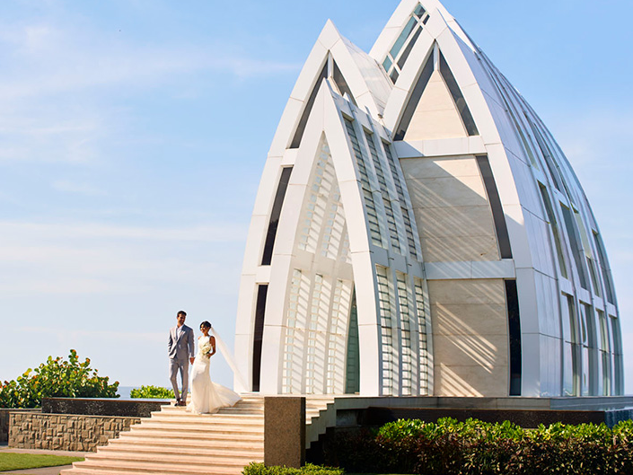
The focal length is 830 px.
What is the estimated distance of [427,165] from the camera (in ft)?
84.4

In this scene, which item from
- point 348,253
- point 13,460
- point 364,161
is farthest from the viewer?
point 348,253

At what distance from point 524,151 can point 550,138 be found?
9.57 metres

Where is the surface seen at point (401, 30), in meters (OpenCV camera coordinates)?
(3.26, -7.89, 31.74)

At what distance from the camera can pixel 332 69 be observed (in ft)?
89.8

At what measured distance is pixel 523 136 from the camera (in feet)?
93.1

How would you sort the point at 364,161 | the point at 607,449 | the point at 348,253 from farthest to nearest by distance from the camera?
the point at 348,253
the point at 364,161
the point at 607,449

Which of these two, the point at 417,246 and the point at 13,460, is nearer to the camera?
the point at 13,460

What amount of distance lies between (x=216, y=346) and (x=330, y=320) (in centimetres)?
808

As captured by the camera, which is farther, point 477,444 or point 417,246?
point 417,246

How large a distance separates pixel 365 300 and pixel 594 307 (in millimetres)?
15128

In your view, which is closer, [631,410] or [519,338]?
[631,410]

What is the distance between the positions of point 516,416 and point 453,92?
40.0 ft

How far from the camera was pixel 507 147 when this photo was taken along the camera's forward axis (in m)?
25.0

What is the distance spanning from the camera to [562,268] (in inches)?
1095

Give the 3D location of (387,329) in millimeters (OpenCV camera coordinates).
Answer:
(1824, 2355, 21382)

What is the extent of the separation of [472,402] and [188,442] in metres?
8.54

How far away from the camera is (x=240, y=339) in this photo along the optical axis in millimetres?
25548

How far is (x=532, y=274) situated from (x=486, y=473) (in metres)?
9.53

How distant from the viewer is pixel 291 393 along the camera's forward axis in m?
22.1

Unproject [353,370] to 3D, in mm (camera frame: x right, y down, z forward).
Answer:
(1284, 4634, 28994)

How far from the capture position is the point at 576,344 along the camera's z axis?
2785cm

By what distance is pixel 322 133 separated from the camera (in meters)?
21.0
